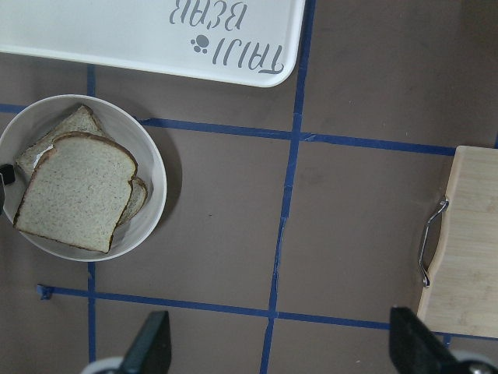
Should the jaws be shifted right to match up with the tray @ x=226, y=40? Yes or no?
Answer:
No.
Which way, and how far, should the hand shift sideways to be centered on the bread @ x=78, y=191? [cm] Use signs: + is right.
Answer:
-20.3
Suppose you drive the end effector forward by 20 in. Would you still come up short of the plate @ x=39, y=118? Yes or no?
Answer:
No.
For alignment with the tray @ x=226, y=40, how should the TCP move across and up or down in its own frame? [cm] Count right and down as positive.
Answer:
(-4.0, -19.2)
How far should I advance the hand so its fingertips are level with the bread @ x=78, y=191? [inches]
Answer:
9.6
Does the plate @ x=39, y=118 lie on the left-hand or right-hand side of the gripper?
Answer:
left
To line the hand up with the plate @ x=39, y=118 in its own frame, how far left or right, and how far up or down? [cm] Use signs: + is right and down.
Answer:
(-25.1, -10.7)
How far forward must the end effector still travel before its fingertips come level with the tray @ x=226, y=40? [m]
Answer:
0.266
